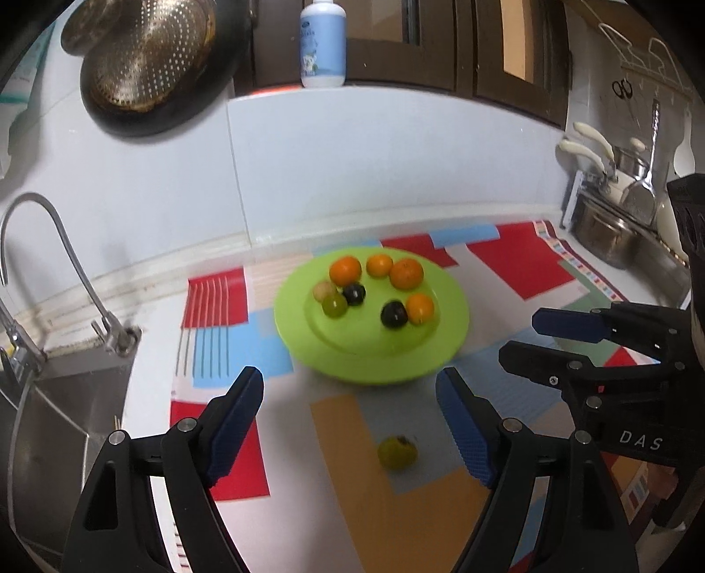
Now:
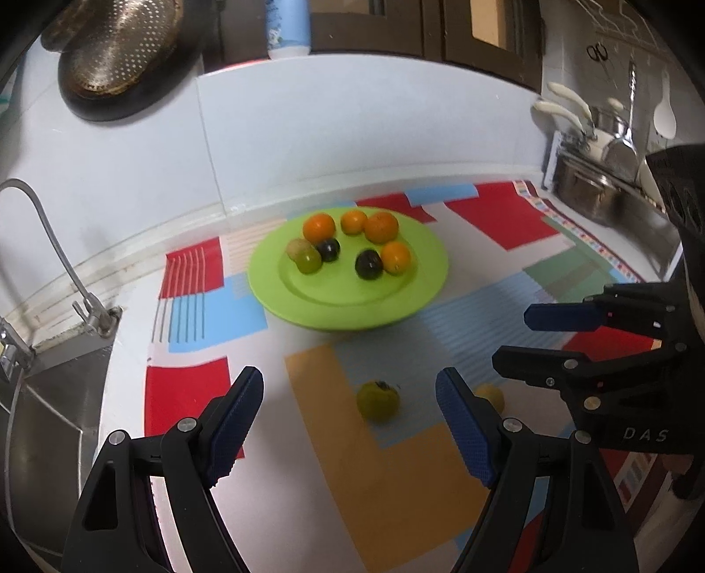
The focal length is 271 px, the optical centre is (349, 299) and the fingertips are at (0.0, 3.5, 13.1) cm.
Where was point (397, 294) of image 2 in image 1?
[420, 347]
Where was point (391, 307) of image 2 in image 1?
[414, 361]
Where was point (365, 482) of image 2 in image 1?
[380, 523]
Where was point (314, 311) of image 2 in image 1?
[339, 359]
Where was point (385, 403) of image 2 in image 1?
[404, 455]
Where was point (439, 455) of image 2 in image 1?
[448, 501]
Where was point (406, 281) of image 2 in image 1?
[429, 333]
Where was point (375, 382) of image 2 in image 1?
[396, 437]
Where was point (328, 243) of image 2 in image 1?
[355, 288]
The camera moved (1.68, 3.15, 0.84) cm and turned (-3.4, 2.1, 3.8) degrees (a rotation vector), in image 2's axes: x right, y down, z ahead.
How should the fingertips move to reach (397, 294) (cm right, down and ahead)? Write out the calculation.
In image 1: (420, 347)
Lens distortion: small
Without the rotation = (420, 347) rotated by (3.4, -2.1, -3.8) degrees = (411, 326)
Disparity in y = 326 − 294 = 32 px
Pixels from centre = 326 − 299 = 27 px
Depth = (focal length × move down − pixels from centre × move ahead) ÷ disparity = (271 × 3.15 − 27 × 0.84) ÷ 32 = (853.65 − 22.68) ÷ 32 = 830.97 ÷ 32 = 26.0 cm
Right of the camera = (x − centre x) × depth ÷ focal length = (397 − 349) × 26.0 ÷ 271 = 4.6 cm
Down from the camera = (y − centre y) × depth ÷ focal length = (294 − 299) × 26.0 ÷ 271 = -0.5 cm
From the fingertips = (right, down, depth) − fingertips = (4.6, -0.5, 26.0) − (0.0, 3.5, 13.1) = (4.6, -4.0, 12.9) cm
Between the fingers? no
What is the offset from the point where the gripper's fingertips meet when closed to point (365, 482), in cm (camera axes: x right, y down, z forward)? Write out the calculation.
In image 1: (380, 523)
Lens distortion: too large to triangulate
Depth by eye ≈ 14.4 cm
Right of the camera ≈ 1.1 cm
Down from the camera ≈ 11.7 cm
From the fingertips = (right, down, depth) − fingertips = (1.1, 11.7, 14.4) − (0.0, 3.5, 13.1) = (1.1, 8.2, 1.3) cm
Between the fingers? no
